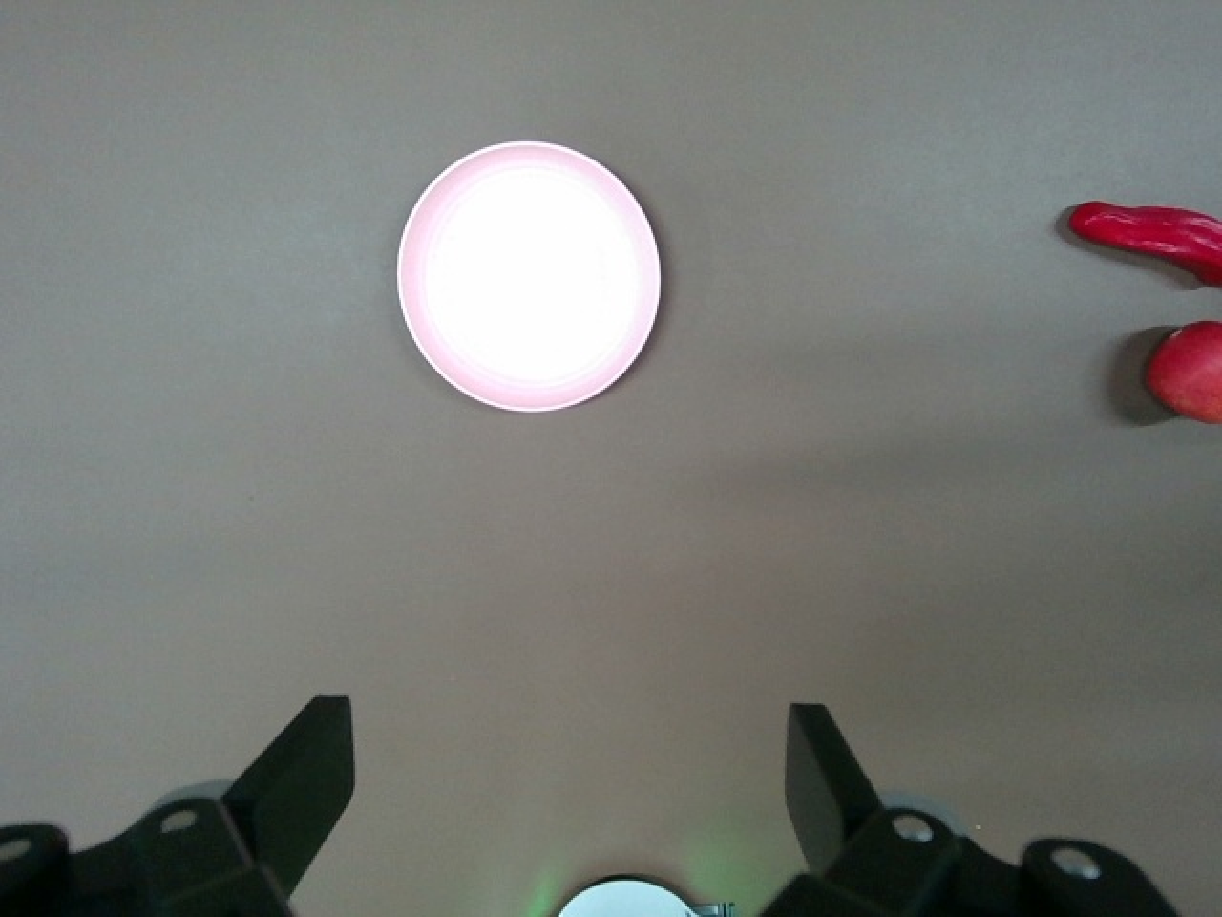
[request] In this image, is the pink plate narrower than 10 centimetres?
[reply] Nope
